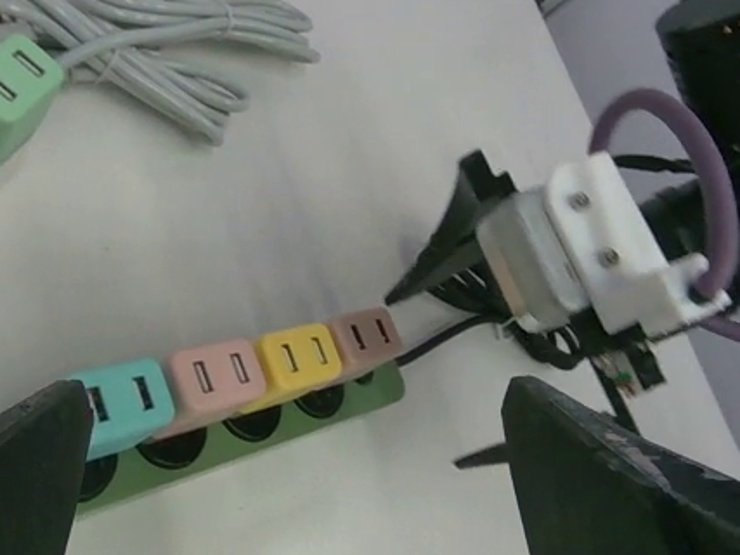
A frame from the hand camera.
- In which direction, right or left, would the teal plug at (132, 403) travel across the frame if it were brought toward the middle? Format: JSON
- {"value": "right"}
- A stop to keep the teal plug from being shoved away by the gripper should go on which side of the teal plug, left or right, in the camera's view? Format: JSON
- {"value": "left"}
